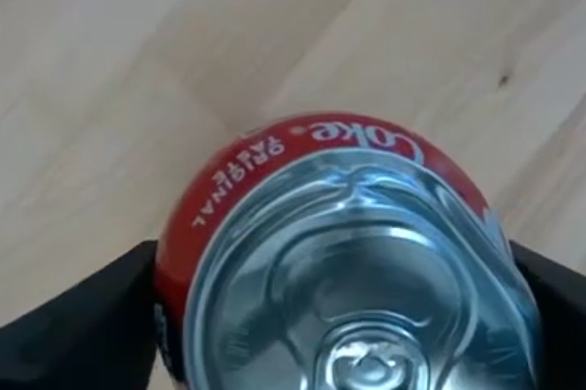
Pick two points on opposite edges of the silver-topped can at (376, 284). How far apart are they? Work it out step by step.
True span: about 5.7 cm
Endpoints: (156, 284), (524, 284)
Span in pixels = 524 - 156 = 368 px
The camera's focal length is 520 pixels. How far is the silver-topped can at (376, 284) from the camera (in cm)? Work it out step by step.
Depth = focal length * true span / span in pixels = 520 * 5.7 / 368 = 8.1 cm
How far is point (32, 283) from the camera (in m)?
0.198
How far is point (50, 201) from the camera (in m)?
0.195
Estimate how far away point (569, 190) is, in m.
0.212
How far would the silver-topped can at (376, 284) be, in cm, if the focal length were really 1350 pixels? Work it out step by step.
Depth = focal length * true span / span in pixels = 1350 * 5.7 / 368 = 20.9 cm
